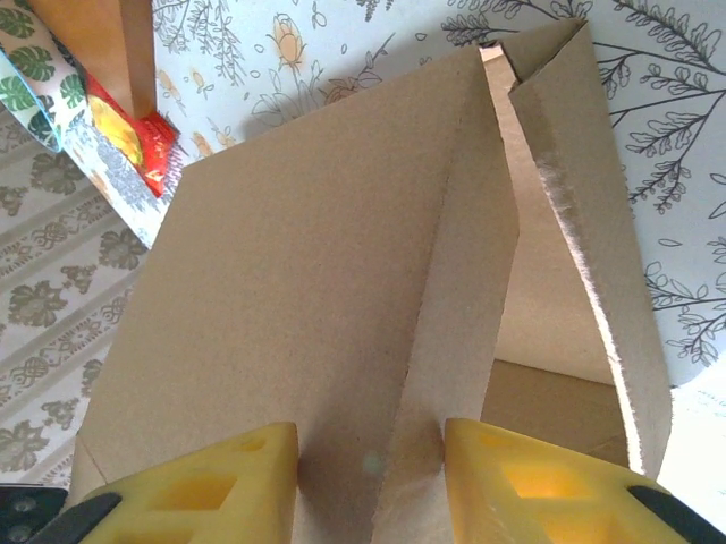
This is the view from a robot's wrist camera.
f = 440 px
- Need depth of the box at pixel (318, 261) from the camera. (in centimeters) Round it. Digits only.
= 12
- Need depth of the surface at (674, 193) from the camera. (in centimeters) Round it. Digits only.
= 12
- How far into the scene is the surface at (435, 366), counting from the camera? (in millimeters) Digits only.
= 97
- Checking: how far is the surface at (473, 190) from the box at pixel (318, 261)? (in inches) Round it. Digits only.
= 2
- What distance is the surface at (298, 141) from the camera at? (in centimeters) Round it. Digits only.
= 15
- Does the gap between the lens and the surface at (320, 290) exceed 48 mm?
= Yes
